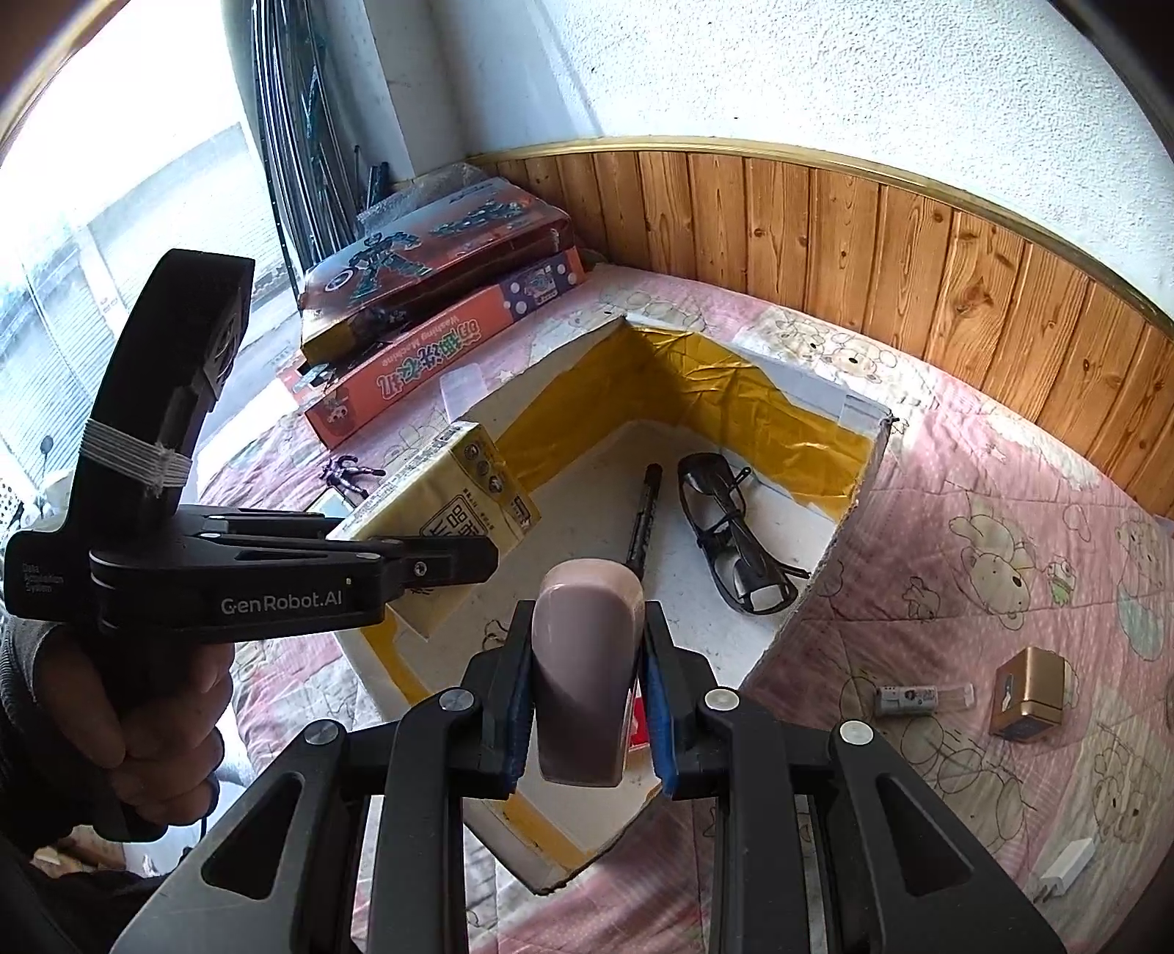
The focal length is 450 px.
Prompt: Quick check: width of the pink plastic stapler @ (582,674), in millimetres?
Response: Looks like 22 millimetres.

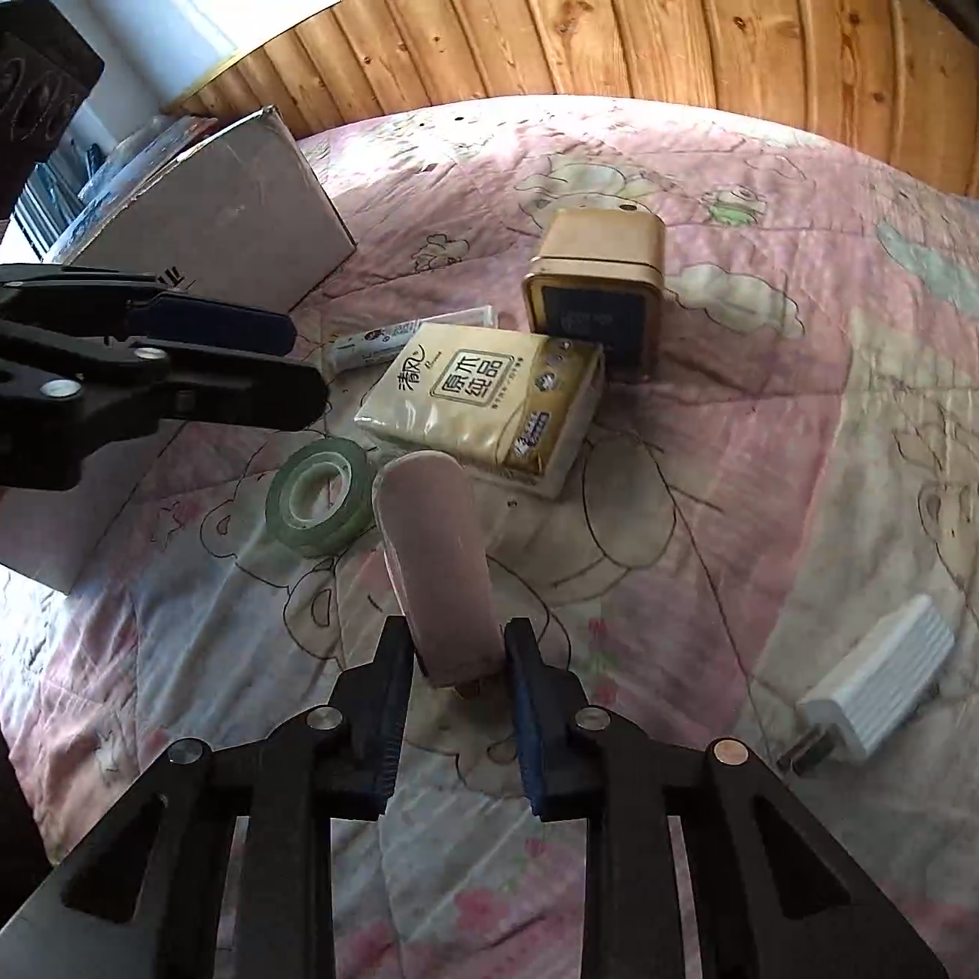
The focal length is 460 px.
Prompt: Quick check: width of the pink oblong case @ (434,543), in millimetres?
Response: Looks like 24 millimetres.

